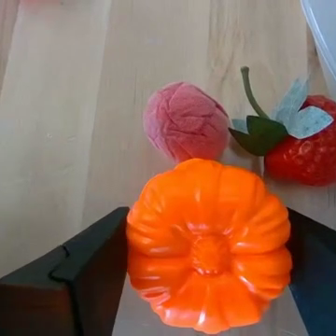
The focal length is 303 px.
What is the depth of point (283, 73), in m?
0.128
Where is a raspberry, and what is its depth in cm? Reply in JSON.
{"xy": [186, 121], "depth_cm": 11.0}
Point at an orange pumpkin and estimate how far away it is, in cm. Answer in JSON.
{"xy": [206, 244], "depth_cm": 8.6}
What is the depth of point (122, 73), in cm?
13.0
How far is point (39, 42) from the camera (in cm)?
13.4
